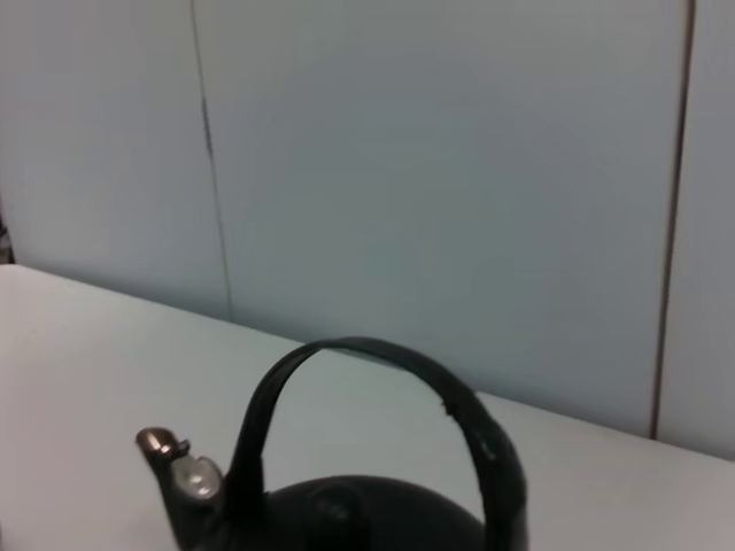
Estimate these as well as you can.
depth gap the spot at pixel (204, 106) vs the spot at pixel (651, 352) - 7in
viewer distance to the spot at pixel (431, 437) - 18in
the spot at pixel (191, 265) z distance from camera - 27in
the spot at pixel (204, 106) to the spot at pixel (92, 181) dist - 8in
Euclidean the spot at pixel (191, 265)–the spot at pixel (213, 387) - 8in
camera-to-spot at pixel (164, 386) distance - 21in
